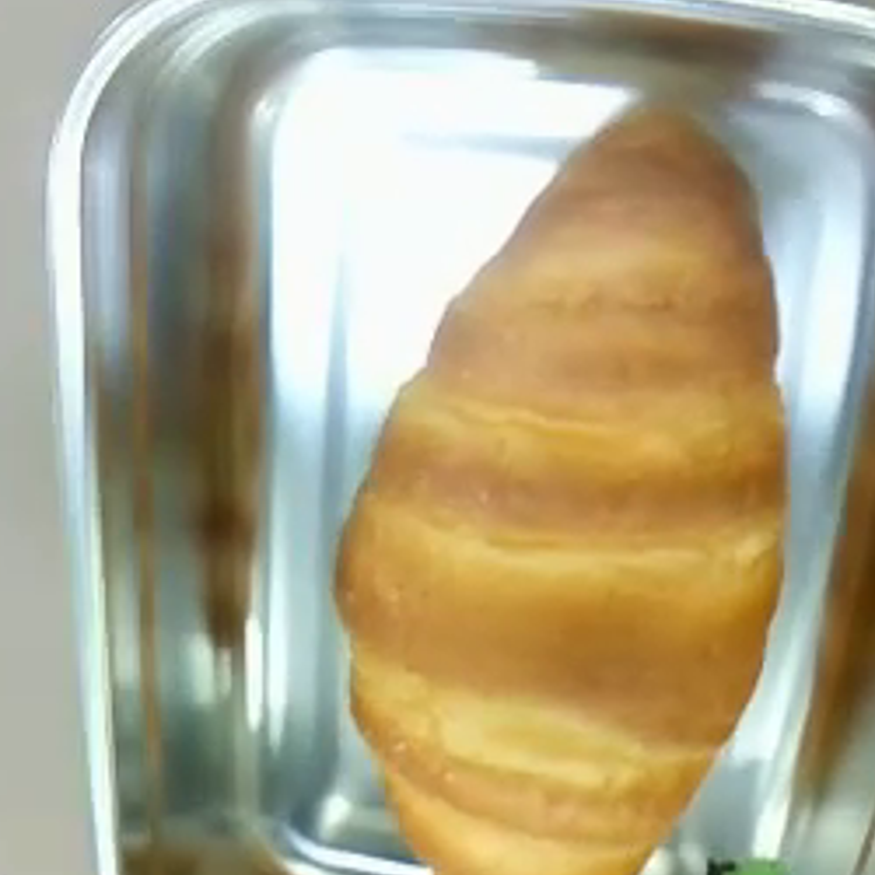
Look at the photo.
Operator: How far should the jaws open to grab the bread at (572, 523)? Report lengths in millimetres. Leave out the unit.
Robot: 62
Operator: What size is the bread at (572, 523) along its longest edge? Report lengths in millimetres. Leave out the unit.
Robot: 114
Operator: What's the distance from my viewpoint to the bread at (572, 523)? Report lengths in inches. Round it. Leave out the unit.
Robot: 7
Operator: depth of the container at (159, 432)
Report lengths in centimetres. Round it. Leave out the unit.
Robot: 19
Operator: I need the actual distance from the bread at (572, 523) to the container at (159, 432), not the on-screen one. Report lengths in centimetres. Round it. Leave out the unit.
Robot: 6
